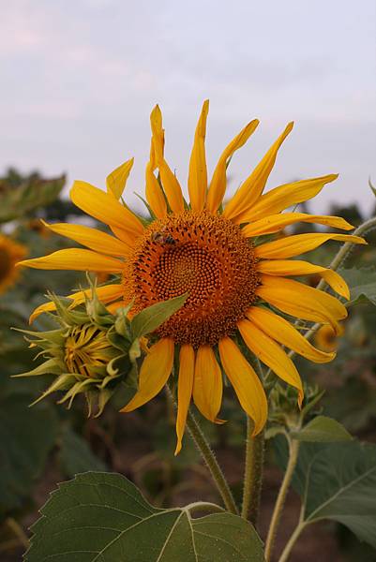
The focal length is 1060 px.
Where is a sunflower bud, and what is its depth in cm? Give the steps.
Position in the image: (94, 348)
Edges: (17, 375), (186, 296)
Span in the image = √((186 − 17)² + (375 − 296)²) = 187 px
Real span ≈ 10.2 cm
Distance from the camera = focal length × real span ÷ span in the image = 1060 × 10.2 ÷ 187 = 57.8 cm
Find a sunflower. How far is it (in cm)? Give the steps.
Position in the image: (210, 273)
Edges: (120, 166), (300, 402)
Span in the image = √((300 − 120)² + (402 − 166)²) = 297 px
Real span ≈ 17.7 cm
Distance from the camera = focal length × real span ÷ span in the image = 1060 × 17.7 ÷ 297 = 63.2 cm
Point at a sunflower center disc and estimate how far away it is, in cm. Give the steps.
Position in the image: (194, 273)
Edges: (149, 227), (236, 321)
Span in the image = √((236 − 149)² + (321 − 227)²) = 128 px
Real span ≈ 7.7 cm
Distance from the camera = focal length × real span ÷ span in the image = 1060 × 7.7 ÷ 128 = 63.8 cm
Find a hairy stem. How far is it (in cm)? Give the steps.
Position in the image: (253, 464)
Edges: (251, 522), (257, 359)
Span in the image = √((257 − 251)² + (522 − 359)²) = 163 px
Real span ≈ 10.3 cm
Distance from the camera = focal length × real span ÷ span in the image = 1060 × 10.3 ÷ 163 = 67.0 cm
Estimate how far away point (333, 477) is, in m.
0.787
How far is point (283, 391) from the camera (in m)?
0.714
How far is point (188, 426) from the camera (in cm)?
63.4
